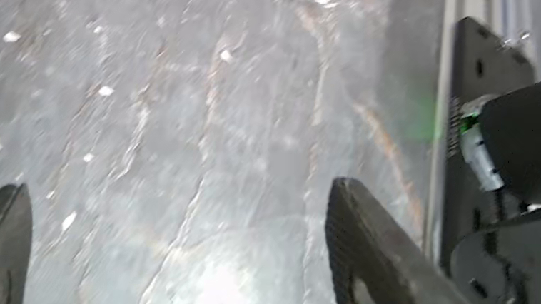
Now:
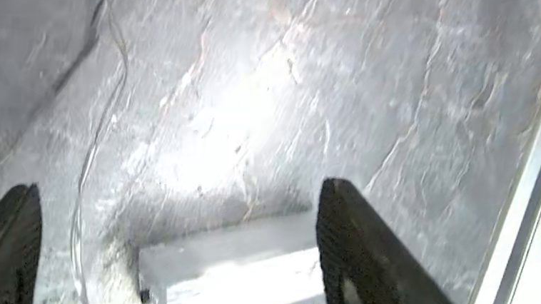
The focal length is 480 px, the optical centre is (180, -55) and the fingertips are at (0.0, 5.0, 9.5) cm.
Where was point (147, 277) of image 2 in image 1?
out of view
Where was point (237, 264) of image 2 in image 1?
out of view
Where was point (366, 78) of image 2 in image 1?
[248, 291]
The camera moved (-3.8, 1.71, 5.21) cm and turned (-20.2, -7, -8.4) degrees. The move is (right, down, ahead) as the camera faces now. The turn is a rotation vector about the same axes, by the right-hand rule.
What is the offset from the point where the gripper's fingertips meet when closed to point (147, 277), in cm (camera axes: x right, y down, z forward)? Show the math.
Match in image 1: out of view, so can't triangulate
Depth ≈ 16.5 cm
Right of the camera ≈ -1.1 cm
Down from the camera ≈ 10.7 cm
Offset = (right, down, depth) - fingertips = (-1.1, 10.7, 16.5) - (0.0, 5.0, 9.5) = (-1.1, 5.7, 7.0) cm
Between the fingers? no
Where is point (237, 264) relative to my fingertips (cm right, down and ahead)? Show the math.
Match in image 1: out of view, so can't triangulate
Depth ≈ 16.4 cm
Right of the camera ≈ 1.9 cm
Down from the camera ≈ 10.2 cm
Offset = (right, down, depth) - fingertips = (1.9, 10.2, 16.4) - (0.0, 5.0, 9.5) = (1.9, 5.2, 6.9) cm
Between the fingers? no
